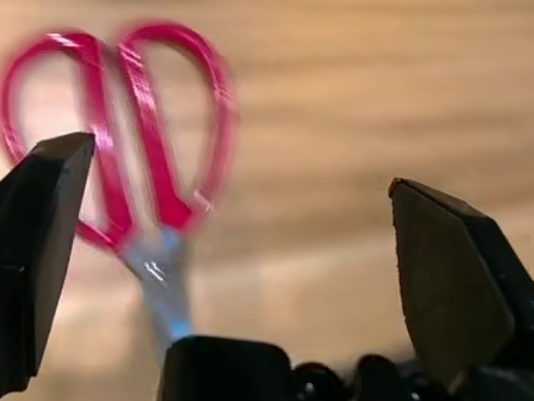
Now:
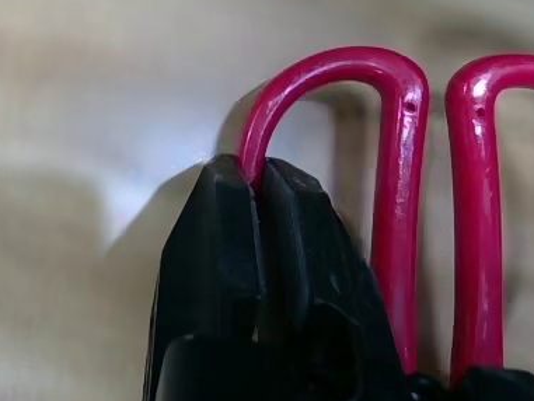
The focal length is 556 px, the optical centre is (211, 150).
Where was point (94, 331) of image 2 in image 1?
out of view
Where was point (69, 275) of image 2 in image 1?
out of view
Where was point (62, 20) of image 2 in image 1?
out of view
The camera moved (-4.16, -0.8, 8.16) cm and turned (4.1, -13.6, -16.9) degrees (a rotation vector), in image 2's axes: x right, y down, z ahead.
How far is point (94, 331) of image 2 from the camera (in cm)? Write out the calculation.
In image 1: out of view, so can't triangulate
Depth ≈ 11.6 cm
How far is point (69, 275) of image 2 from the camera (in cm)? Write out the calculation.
In image 1: out of view, so can't triangulate
Depth ≈ 11.8 cm
